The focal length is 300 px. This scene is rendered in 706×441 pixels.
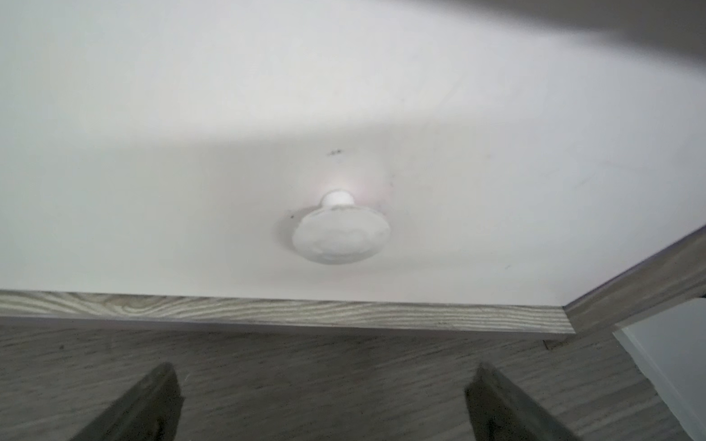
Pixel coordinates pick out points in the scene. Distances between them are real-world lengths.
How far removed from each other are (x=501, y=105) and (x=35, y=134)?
10.6 centimetres

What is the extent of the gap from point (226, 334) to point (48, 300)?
7.3 centimetres

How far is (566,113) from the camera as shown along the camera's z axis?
0.071 meters

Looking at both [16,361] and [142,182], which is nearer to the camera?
[142,182]

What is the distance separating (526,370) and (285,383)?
0.426 ft

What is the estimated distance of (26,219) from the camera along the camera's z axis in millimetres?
84

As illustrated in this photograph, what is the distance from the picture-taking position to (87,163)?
0.233ft

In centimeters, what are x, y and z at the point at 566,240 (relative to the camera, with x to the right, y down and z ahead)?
(7.4, 0.6, 11.2)

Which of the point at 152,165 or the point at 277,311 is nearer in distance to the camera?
the point at 152,165

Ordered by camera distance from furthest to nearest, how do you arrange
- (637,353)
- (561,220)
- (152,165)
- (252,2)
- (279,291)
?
(637,353) → (279,291) → (561,220) → (152,165) → (252,2)

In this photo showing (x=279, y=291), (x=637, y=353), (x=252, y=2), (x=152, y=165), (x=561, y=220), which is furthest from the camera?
(x=637, y=353)

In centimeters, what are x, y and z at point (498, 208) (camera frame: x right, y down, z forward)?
(4.4, -0.4, 9.6)

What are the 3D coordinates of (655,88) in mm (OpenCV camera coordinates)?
(63, -26, 67)

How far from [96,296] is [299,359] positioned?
0.092 meters

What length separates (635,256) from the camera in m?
0.126

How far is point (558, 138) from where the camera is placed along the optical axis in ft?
0.250

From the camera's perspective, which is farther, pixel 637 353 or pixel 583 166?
pixel 637 353

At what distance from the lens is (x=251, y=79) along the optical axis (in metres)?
0.059

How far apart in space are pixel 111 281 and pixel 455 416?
6.41 inches

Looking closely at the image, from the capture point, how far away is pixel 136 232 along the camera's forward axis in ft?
0.304

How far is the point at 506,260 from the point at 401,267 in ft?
0.131

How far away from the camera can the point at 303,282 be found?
12.5cm

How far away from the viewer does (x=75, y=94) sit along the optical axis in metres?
0.058
